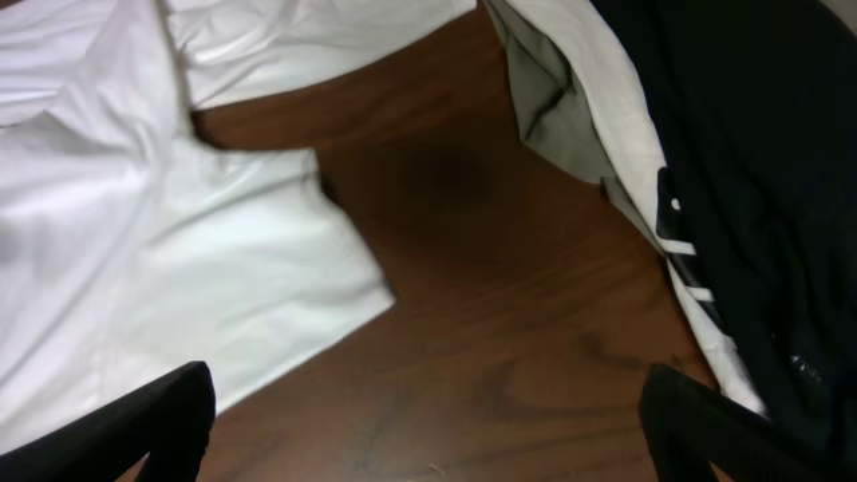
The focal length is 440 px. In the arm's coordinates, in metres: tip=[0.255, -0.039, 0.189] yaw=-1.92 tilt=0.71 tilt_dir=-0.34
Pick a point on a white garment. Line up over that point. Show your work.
White garment: pixel (567, 19)
Going straight down, the gripper lands at: (427, 376)
Error right in the picture ≈ 0.096 m
Error up in the picture ≈ 0.240 m
Picture right, in the arm's axes = (cos(yaw), sin(yaw)) = (cos(-1.92), sin(-1.92)) = (-0.342, -0.940)
Picture up, in the arm's axes = (-sin(yaw), cos(yaw)) = (0.940, -0.342)
Move = error right × picture right + error up × picture up = 0.096 × (-0.342, -0.940) + 0.240 × (0.940, -0.342) = (0.193, -0.172) m
New position = tip + move = (0.255, -0.039) + (0.193, -0.172) = (0.448, -0.211) m
Distance to move = √(0.193² + (-0.172)²) = 0.259 m
Lined up before moving (within 0.02 m)? 0.259 ≥ 0.02, so no
